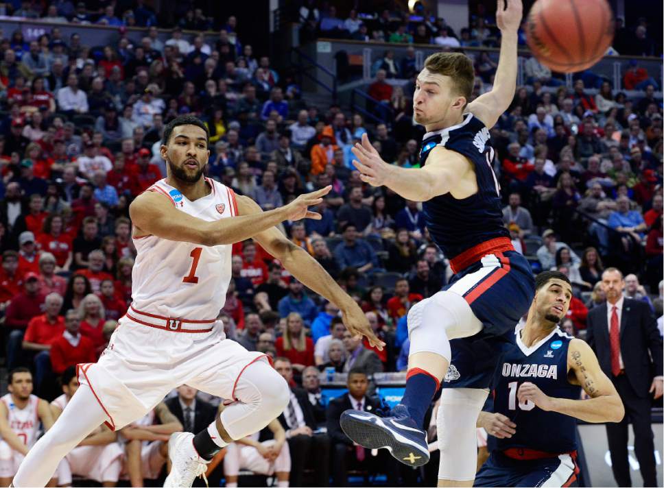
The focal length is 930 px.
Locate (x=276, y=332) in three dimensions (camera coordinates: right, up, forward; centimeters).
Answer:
(-68, -107, 1123)

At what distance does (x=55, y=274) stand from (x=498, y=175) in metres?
8.39

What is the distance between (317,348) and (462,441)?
20.4 ft

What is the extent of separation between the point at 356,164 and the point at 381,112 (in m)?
15.4

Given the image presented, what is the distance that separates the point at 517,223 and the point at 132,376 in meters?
10.8

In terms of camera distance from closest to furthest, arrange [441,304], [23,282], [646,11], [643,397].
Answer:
[441,304], [643,397], [23,282], [646,11]

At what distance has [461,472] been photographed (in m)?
4.80

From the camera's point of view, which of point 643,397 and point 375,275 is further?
point 375,275

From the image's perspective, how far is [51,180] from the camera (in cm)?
1289

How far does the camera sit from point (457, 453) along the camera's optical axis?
15.7ft

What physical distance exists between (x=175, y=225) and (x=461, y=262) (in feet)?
4.88

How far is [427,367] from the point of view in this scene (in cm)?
412

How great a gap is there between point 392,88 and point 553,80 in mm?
4153

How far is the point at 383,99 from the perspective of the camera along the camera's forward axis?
19.1 m

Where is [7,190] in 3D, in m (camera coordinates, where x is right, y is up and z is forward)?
(-4.26, 0.71, 12.17)

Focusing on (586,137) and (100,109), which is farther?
(586,137)

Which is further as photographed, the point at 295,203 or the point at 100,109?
the point at 100,109

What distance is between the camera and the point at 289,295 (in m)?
11.9

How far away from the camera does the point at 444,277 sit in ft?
41.6

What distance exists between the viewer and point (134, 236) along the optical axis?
205 inches

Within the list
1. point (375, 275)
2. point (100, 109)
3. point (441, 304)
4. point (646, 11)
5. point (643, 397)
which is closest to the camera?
point (441, 304)

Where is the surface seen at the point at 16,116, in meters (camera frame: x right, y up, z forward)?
(-4.83, 1.96, 14.17)

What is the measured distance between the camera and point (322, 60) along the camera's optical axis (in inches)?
807
